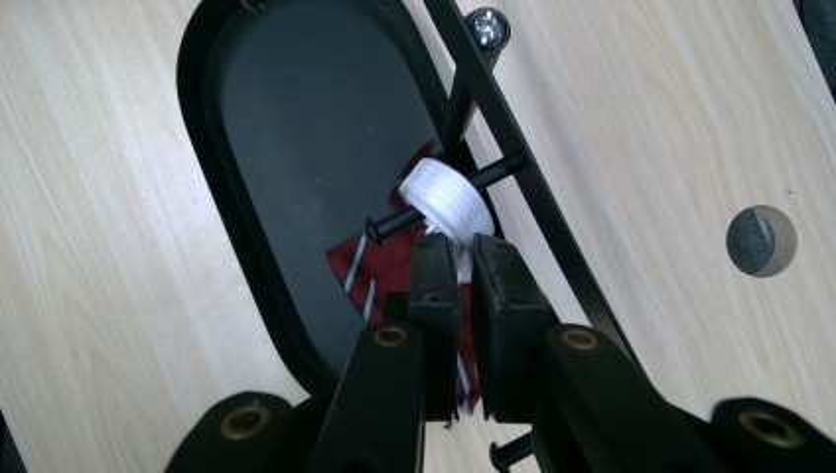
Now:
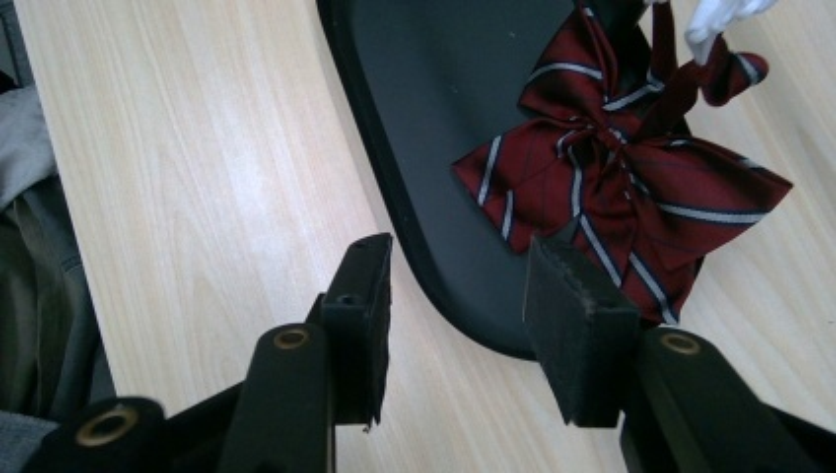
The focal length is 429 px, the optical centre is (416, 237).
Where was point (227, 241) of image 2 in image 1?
[119, 320]
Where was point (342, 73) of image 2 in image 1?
[215, 164]
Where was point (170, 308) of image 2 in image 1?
[69, 383]
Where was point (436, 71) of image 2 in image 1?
[302, 164]
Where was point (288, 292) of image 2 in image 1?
[180, 364]
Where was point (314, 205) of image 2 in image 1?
[198, 286]
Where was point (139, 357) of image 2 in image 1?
[41, 429]
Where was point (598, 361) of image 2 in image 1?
on the gripper
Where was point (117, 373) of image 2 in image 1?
[20, 445]
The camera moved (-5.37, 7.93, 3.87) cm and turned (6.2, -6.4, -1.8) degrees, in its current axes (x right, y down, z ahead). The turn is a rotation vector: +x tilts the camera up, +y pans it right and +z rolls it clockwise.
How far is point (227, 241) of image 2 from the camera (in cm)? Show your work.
Same point in image 1: (119, 320)
Lens distortion: small
Without the rotation = (119, 320) rotated by (-6.2, 6.4, 1.8) degrees = (176, 354)
Disparity in y = 354 − 241 = 113 px
Pixels from centre = 354 − 237 = 117 px
Depth = (focal length × move down − pixels from centre × move ahead) / disparity = (429 × 7.93 − 117 × 3.87) / 113 = (3401.97 − 452.79) / 113 = 2949.18 / 113 = 26.1 cm
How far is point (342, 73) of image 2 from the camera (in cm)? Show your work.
Same point in image 1: (215, 164)
Lens distortion: small
Without the rotation = (215, 164) rotated by (-6.2, 6.4, 1.8) degrees = (274, 208)
Disparity in y = 208 − 73 = 135 px
Pixels from centre = 208 − 237 = -29 px
Depth = (focal length × move down − pixels from centre × move ahead) / disparity = (429 × 7.93 − (-29) × 3.87) / 135 = (3401.97 − (-112.23)) / 135 = 3514.2 / 135 = 26.0 cm
